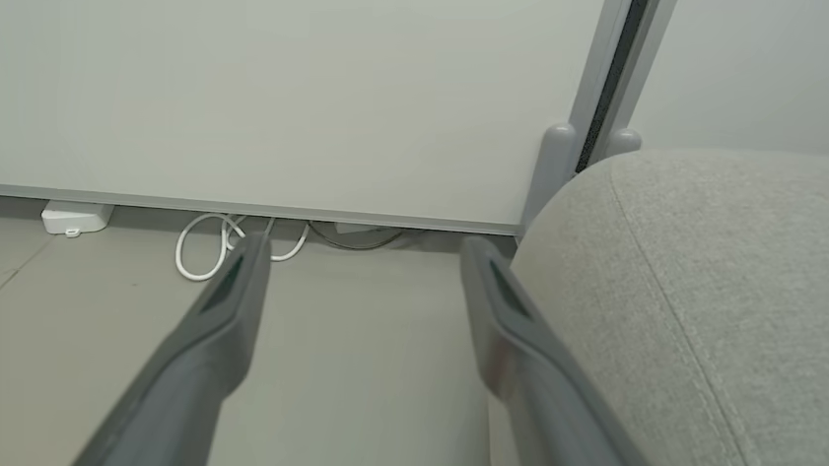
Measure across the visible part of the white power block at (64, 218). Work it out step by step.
Real size ≈ 9.8 cm
Endpoints: (41, 217), (107, 222)
Size in pixels = sqrt((107 - 41)^2 + (222 - 217)^2) = 66 px
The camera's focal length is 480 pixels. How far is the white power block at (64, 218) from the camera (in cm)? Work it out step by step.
Depth = focal length * real size / size in pixels = 480 * 9.8 / 66 = 71.3 cm
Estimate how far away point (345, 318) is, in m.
0.651
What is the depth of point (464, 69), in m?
0.570
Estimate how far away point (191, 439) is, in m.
0.070
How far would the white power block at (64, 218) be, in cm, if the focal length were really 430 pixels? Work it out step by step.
Depth = focal length * real size / size in pixels = 430 * 9.8 / 66 = 63.8 cm
